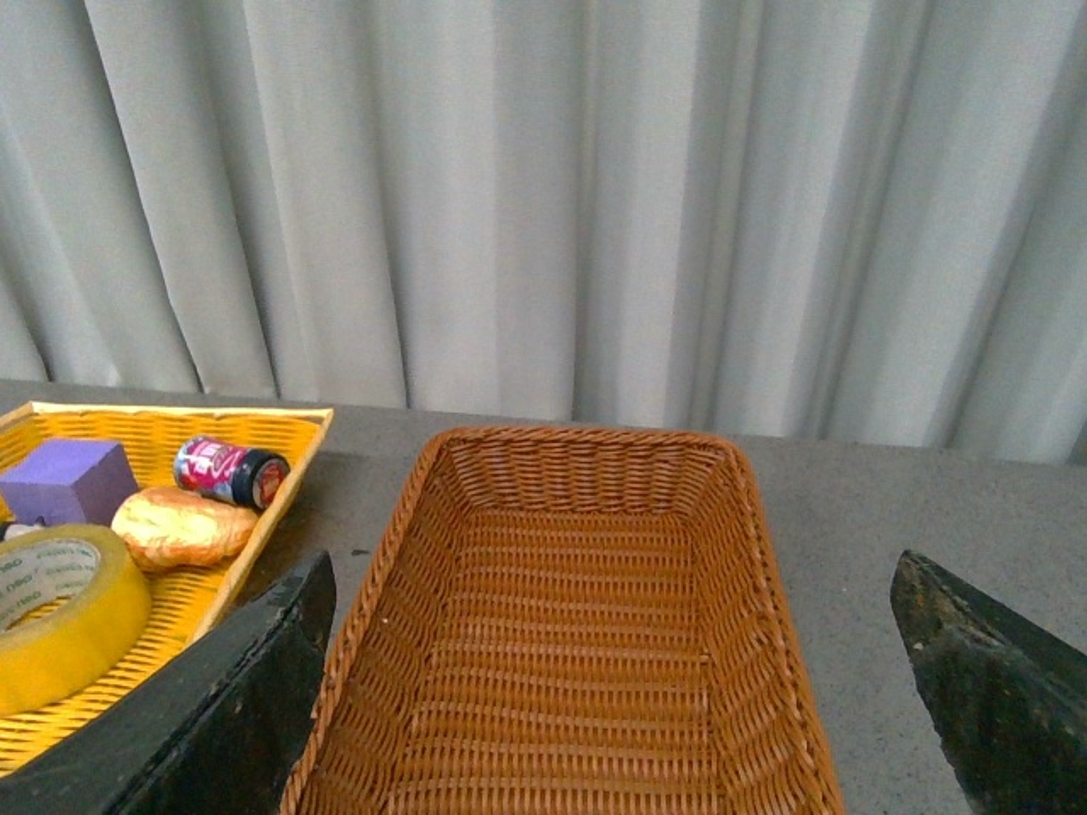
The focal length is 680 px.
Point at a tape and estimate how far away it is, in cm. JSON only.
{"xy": [60, 617], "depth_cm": 39.0}
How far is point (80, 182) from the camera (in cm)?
59.8
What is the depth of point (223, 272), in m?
0.635
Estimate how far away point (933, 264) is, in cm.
57.1
